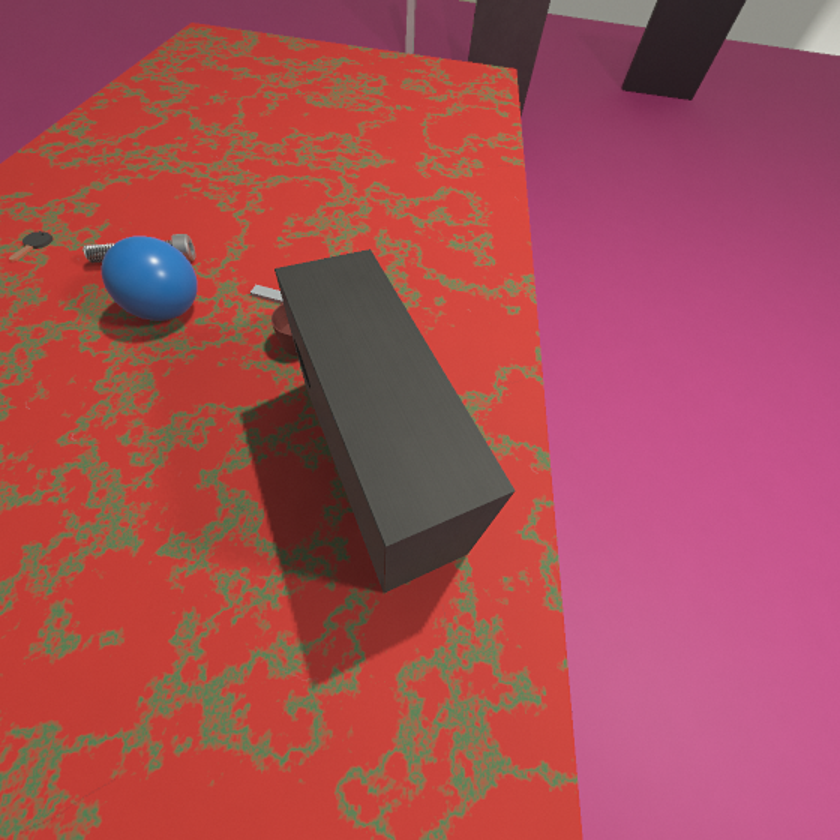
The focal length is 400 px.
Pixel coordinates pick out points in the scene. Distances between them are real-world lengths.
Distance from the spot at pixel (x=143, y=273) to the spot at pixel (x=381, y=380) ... 0.239 metres
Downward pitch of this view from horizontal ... 58 deg
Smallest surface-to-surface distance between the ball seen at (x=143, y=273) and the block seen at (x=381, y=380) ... 0.120 metres
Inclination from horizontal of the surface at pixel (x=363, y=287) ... 0 deg
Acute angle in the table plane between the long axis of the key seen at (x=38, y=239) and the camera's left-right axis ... 76 deg
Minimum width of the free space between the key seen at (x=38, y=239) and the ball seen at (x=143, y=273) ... 0.132 metres
